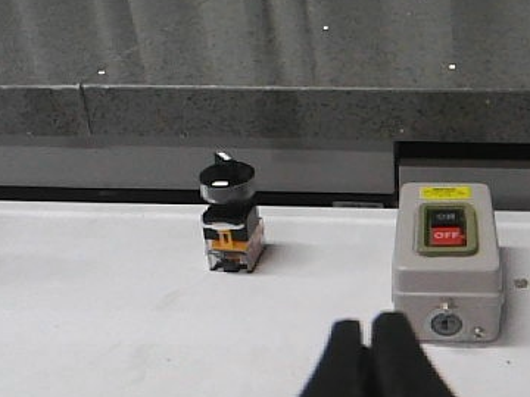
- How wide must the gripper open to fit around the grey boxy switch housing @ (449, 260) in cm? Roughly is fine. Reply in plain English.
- About 6cm, judging by the image.
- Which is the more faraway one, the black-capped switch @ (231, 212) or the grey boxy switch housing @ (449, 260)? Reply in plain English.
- The black-capped switch is farther.
